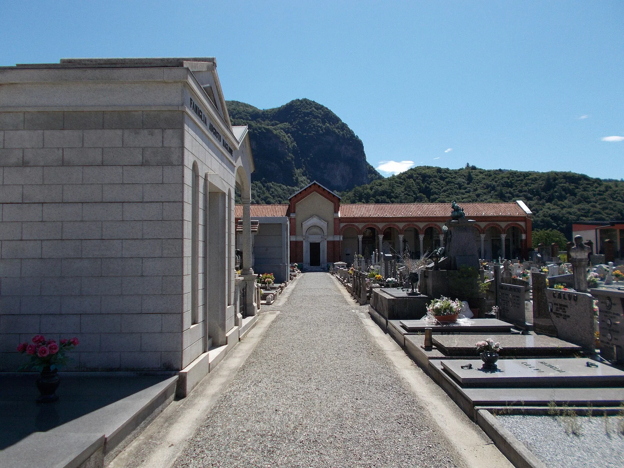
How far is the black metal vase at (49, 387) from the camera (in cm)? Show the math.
Edges: (47, 368), (47, 403)
Real size ≈ 33.8 cm
Size in the image = 403 − 368 = 35 px
Focal length ≈ 400 px
Distance = focal length × real size / size in the image = 400 × 33.8 / 35 = 386.3 cm
